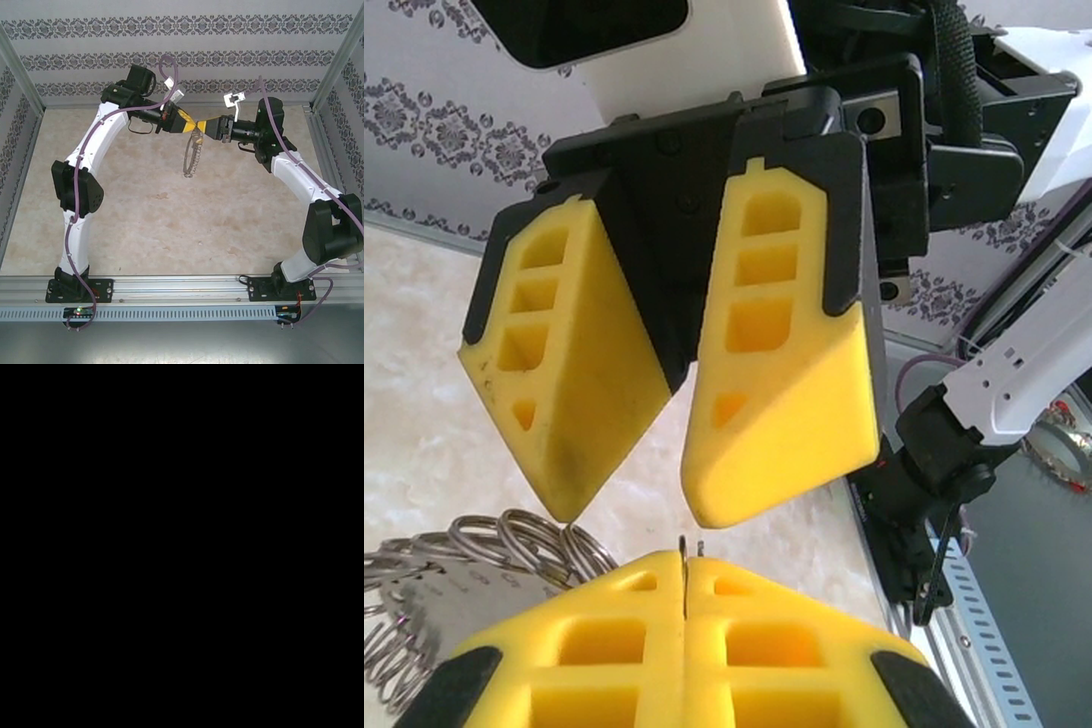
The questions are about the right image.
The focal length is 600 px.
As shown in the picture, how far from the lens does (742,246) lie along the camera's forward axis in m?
0.105

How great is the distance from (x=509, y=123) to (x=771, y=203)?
580 millimetres

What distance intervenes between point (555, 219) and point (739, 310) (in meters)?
0.051

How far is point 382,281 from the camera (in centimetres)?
51.2

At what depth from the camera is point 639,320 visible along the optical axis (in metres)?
0.143

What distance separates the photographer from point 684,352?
172mm

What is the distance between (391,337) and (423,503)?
0.529 feet

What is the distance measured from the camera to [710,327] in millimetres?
99

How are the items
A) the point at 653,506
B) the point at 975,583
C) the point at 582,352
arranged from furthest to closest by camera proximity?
the point at 975,583 → the point at 653,506 → the point at 582,352

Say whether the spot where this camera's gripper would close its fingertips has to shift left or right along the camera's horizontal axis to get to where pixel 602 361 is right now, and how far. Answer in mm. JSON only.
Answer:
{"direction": "left", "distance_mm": 19}

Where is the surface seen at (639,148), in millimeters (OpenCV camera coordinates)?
(-20, -49, 136)

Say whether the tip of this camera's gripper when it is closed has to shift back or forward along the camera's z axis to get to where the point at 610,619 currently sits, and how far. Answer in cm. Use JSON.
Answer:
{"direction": "back", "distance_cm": 2.3}

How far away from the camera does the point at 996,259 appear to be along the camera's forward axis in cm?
82.1

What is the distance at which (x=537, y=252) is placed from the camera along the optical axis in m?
0.125

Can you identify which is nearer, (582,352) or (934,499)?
(582,352)

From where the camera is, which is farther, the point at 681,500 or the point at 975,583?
the point at 975,583

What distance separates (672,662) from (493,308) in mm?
82

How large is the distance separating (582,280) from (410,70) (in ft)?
1.888

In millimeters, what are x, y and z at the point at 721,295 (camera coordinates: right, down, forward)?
(-1, -12, 101)

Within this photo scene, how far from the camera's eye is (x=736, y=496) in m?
0.093

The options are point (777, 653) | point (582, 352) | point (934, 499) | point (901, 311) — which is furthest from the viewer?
point (901, 311)

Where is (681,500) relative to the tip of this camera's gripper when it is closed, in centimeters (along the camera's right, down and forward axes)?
(-3.3, 8.0, 40.4)

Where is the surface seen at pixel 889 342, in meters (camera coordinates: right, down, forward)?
(0.224, -0.031, 0.854)

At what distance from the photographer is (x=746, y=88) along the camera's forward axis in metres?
0.140

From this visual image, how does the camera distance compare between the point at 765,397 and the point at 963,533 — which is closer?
the point at 765,397

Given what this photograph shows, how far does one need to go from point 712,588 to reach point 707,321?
1.66 inches

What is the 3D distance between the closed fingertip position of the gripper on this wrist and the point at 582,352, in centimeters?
4.8
